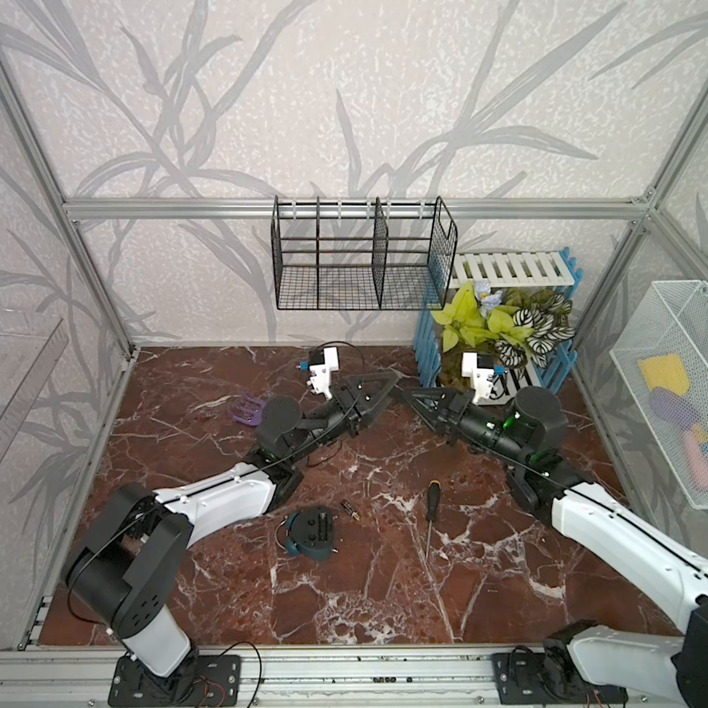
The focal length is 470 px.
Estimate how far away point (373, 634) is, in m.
0.798
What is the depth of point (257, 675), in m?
0.748
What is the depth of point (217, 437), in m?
1.052
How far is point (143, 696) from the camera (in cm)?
73.4
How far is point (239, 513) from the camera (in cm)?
60.1
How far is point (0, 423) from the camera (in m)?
0.633
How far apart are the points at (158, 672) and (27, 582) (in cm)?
43.9
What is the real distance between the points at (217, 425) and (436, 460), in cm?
49.9
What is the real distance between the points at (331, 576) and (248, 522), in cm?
19.3
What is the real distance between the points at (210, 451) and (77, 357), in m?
0.369
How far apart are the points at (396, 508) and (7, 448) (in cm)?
67.2
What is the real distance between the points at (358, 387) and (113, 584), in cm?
39.6
